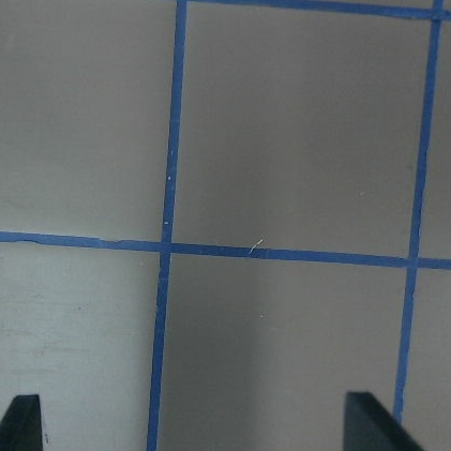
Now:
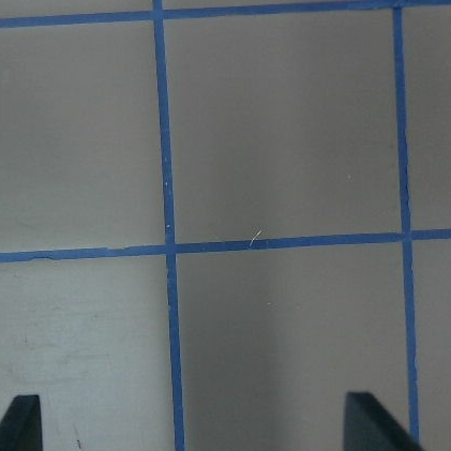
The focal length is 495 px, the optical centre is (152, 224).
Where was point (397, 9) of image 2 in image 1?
[437, 21]
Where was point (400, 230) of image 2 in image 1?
[406, 256]
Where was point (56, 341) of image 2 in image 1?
[34, 329]
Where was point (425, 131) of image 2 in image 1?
[447, 155]
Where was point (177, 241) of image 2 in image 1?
[173, 240]
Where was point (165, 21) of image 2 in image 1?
[189, 3]
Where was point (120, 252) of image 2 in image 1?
[112, 244]
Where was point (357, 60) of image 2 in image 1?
[387, 71]
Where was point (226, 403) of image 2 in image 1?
[204, 413]
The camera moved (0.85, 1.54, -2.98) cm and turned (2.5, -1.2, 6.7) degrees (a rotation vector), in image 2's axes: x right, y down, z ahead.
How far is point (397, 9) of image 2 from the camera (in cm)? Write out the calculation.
Match in image 1: (437, 21)
Lens distortion: small
Corrected for the turn = (437, 21) rotated by (-2.5, 1.2, -6.7) degrees = (421, 12)
Disparity in x = 421 - 397 = 24 px
Pixels from centre = 421 - 152 = 269 px
Depth = (focal length * move right - pixels from centre * move ahead) / disparity = (495 * 0.85 - 269 * (-2.98)) / 24 = (420.75 - (-801.62)) / 24 = 1222.37 / 24 = 50.9 cm
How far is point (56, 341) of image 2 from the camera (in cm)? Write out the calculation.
Match in image 1: (34, 329)
Lens distortion: small
Corrected for the turn = (34, 329) rotated by (-2.5, 1.2, -6.7) degrees = (58, 364)
Disparity in y = 364 - 341 = 23 px
Pixels from centre = 364 - 224 = 140 px
Depth = (focal length * move down - pixels from centre * move ahead) / disparity = (495 * 1.54 - 140 * (-2.98)) / 23 = (762.3 - (-417.2)) / 23 = 1179.5 / 23 = 51.3 cm
